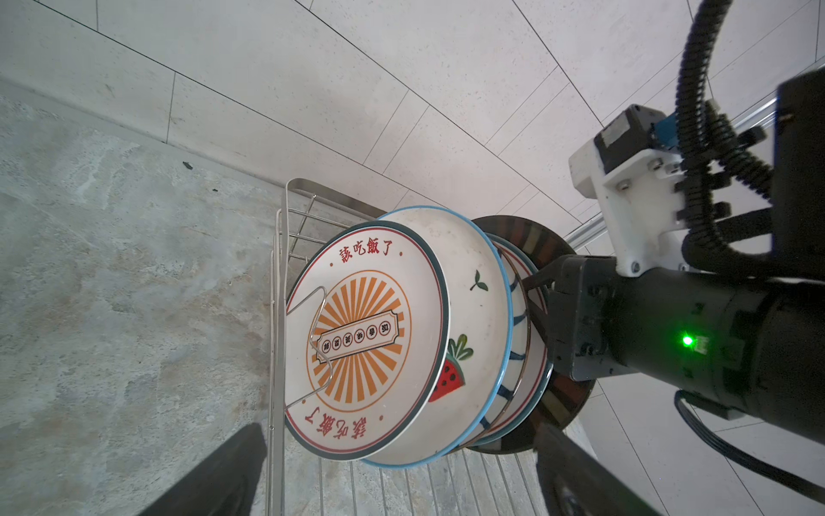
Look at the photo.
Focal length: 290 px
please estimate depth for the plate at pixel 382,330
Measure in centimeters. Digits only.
23.3

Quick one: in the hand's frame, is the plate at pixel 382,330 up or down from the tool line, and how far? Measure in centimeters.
down: 5.4

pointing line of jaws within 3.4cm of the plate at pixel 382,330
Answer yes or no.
No.

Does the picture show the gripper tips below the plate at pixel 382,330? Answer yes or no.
Yes.

